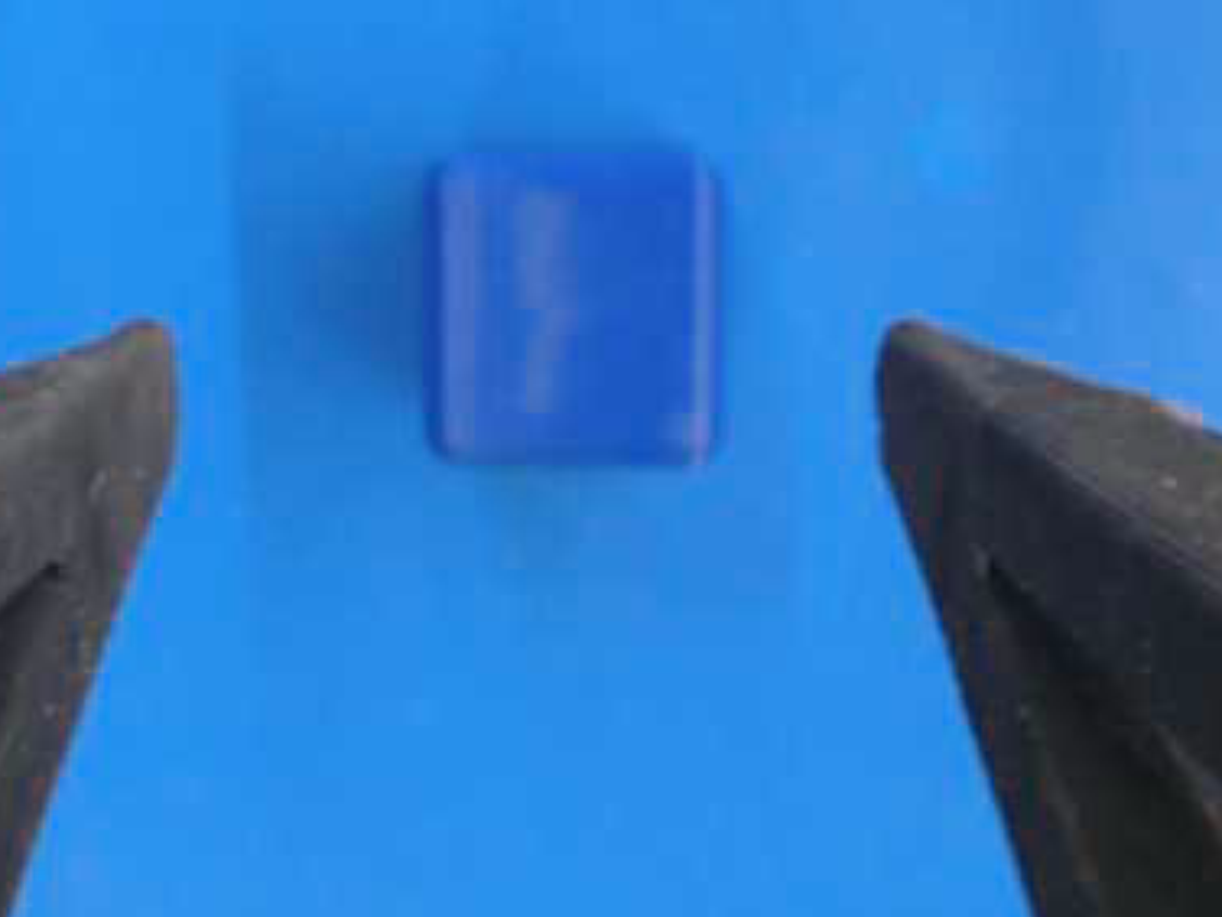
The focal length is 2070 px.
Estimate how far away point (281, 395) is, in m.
0.30
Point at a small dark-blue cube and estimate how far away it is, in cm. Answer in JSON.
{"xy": [573, 304], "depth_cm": 26.2}
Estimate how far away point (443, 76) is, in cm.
30.0
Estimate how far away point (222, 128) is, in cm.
30.0
